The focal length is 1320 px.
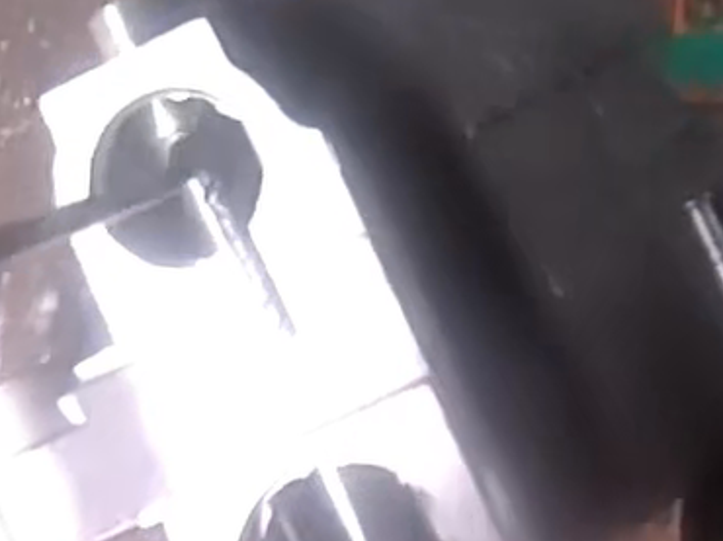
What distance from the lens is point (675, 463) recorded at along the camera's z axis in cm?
99.1

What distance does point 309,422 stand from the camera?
33.90 inches

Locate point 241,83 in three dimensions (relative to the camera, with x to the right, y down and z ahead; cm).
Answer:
(-7.8, -12.2, 86.5)

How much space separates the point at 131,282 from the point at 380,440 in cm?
19.4

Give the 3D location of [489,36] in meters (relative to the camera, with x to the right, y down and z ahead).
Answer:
(0.095, -0.175, 0.978)

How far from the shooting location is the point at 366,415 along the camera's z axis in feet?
2.798

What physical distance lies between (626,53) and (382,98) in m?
0.184

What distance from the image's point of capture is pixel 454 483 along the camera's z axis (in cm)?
83.8

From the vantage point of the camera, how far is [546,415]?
38.81 inches

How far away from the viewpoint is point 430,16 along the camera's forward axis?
981 millimetres

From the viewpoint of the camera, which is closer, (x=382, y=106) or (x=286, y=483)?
(x=286, y=483)

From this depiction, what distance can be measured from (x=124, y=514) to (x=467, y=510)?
0.218m

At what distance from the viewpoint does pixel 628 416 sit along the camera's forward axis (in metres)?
0.985

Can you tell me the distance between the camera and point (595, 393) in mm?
984

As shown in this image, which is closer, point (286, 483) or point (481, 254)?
point (286, 483)

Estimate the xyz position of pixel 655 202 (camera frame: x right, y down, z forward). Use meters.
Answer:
(0.217, -0.051, 0.964)

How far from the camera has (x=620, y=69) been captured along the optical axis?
0.956 meters

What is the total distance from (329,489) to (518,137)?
297 millimetres

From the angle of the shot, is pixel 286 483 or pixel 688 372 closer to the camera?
pixel 286 483

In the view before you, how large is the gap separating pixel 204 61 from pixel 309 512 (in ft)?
1.004

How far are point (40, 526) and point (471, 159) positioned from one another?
0.404 meters
